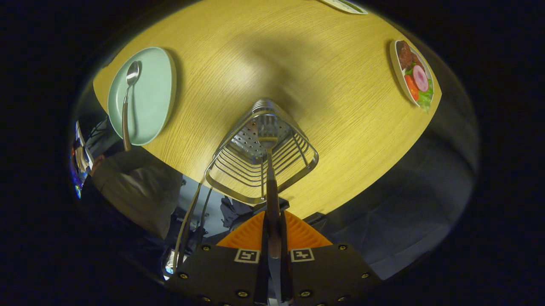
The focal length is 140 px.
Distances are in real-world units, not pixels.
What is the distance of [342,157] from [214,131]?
0.25 metres

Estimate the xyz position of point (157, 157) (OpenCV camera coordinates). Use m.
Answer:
(-0.266, -0.004, 0.231)

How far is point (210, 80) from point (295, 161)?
0.720 ft

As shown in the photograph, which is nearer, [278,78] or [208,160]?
[278,78]

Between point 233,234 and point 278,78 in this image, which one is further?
point 278,78

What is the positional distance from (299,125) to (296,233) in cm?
18.2

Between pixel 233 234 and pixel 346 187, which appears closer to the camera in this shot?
pixel 233 234

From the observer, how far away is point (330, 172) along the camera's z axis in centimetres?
29.8

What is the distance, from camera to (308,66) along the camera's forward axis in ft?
0.51

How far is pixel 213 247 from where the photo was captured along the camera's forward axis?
0.203 feet

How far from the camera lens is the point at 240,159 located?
25.0 centimetres

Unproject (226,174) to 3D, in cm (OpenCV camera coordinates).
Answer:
(-10.3, 3.8, 27.6)

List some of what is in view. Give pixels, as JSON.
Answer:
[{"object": "fork", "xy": [270, 170]}, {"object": "wire cutlery holder", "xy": [262, 155]}]

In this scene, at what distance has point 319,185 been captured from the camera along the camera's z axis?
0.33m

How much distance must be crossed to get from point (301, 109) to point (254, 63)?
0.11 meters

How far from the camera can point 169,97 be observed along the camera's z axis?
0.469 feet

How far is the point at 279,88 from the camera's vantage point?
17.8 centimetres

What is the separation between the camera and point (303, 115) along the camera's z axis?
20.9 cm
